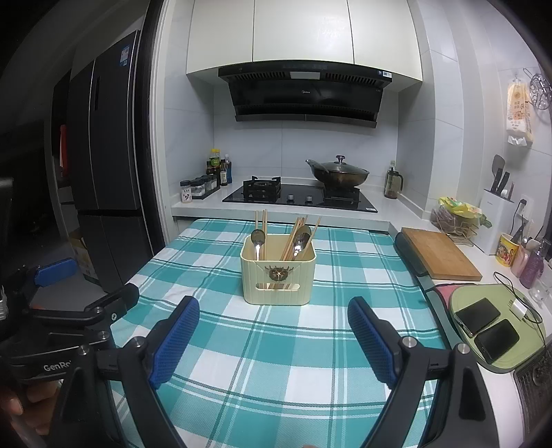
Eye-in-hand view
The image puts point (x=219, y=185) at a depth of 132.2 centimetres.
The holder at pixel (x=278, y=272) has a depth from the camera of 44.1 centimetres.
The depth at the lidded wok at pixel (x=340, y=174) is 95.2 centimetres.
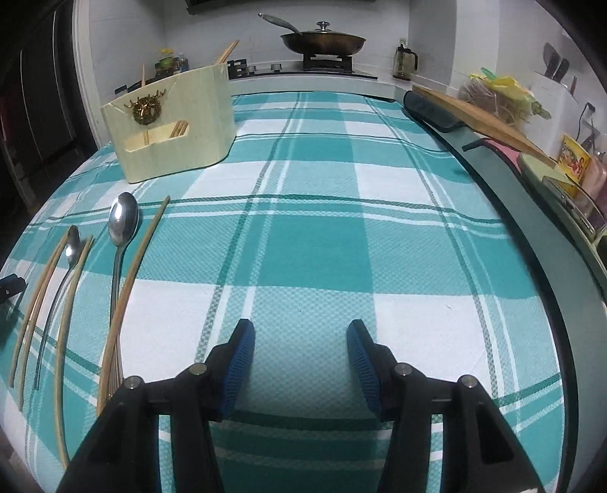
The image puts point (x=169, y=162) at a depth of 24.0 centimetres.
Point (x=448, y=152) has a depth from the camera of 29.3 centimetres.
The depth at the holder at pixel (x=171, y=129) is 20.7 centimetres.
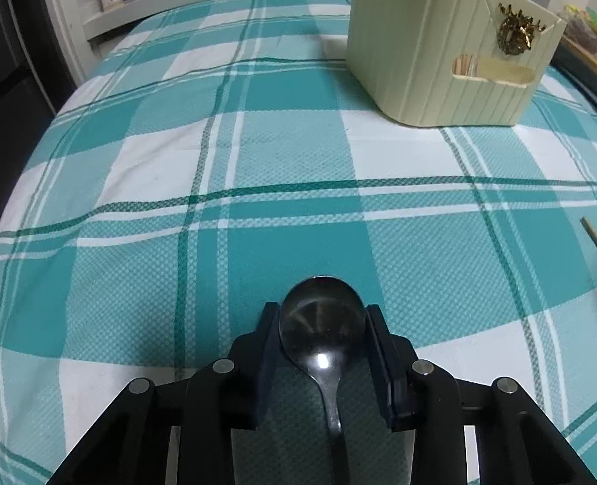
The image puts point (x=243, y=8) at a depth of 37.0 centimetres.
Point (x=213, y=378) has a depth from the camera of 7.4 centimetres.
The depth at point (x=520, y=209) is 15.4 centimetres.
